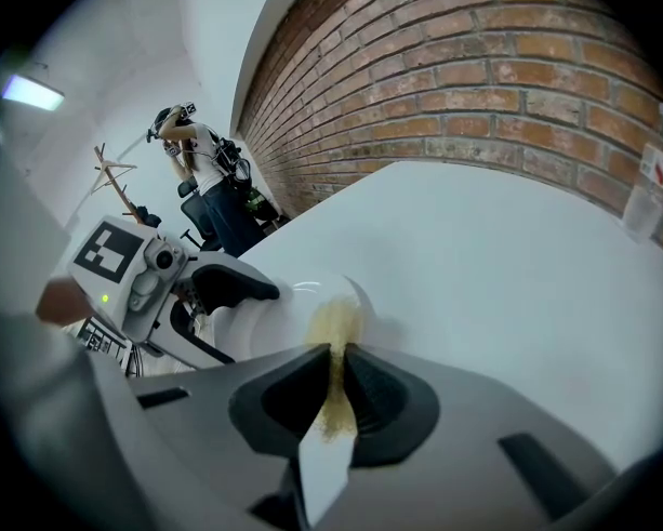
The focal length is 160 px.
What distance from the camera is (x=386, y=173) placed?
390 millimetres

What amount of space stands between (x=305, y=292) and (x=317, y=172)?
0.922 meters

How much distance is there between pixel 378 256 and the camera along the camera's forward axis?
19.0cm

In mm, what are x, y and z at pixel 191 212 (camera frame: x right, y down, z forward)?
(-1798, -678, 1690)

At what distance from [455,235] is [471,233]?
0.021m

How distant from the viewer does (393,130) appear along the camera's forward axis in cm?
38.9

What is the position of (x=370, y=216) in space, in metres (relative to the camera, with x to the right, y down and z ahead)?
(0.064, -0.081, 0.259)

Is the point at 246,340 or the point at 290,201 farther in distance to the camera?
the point at 290,201

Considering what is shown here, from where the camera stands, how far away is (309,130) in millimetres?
680

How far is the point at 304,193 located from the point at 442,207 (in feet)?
4.020

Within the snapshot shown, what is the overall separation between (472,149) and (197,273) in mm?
558

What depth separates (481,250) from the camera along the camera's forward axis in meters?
0.139

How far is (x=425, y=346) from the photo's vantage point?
106 millimetres

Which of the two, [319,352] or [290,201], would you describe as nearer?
[319,352]

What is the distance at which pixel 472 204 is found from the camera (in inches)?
7.61

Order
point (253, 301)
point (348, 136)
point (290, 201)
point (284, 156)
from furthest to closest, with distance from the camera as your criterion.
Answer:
point (290, 201), point (284, 156), point (348, 136), point (253, 301)

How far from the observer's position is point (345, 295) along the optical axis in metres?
0.162

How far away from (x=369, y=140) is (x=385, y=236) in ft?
1.586

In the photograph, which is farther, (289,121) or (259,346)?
(289,121)

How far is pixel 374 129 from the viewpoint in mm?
432

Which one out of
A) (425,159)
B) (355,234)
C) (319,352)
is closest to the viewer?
(319,352)

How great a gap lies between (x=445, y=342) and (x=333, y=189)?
927 millimetres

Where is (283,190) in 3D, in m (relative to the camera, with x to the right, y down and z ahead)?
(-0.529, -0.825, 1.681)
